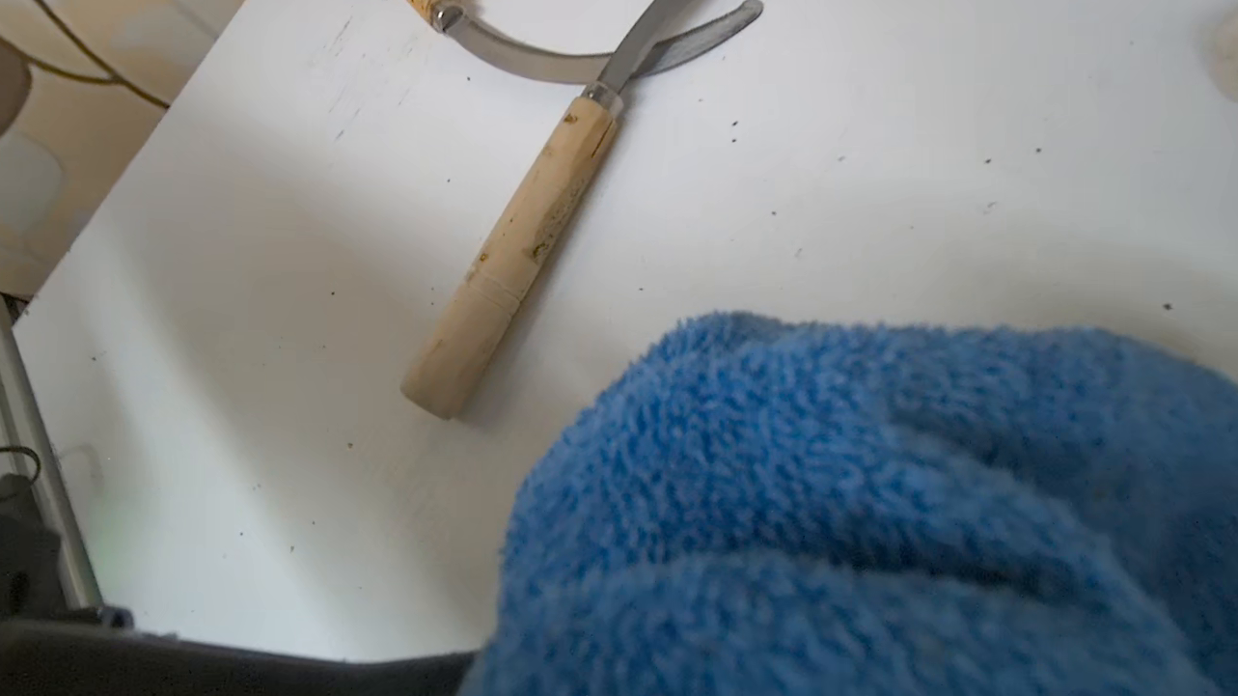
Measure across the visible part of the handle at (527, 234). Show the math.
Physical size ~ 12.8 cm
Endpoints: (424, 408), (604, 105)
Size in pixels = sqrt((604 - 424)**2 + (408 - 105)**2) = 352 px
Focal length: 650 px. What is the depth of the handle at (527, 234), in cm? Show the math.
Depth = focal length * physical size / size in pixels = 650 * 12.8 / 352 = 23.6 cm
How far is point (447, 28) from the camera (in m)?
0.34
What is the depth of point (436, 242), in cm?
29.4
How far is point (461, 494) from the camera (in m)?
0.24
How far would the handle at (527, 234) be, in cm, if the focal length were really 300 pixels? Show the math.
Depth = focal length * physical size / size in pixels = 300 * 12.8 / 352 = 10.9 cm
